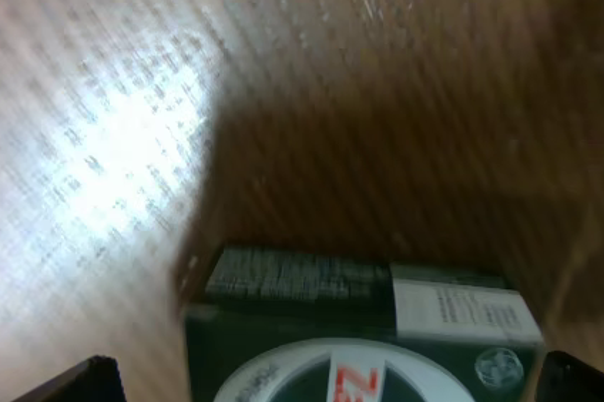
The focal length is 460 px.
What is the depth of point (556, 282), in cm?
10.0
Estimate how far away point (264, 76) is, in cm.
8.5
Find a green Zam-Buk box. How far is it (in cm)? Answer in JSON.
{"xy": [361, 361], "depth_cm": 8.1}
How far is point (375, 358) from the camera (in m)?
0.081
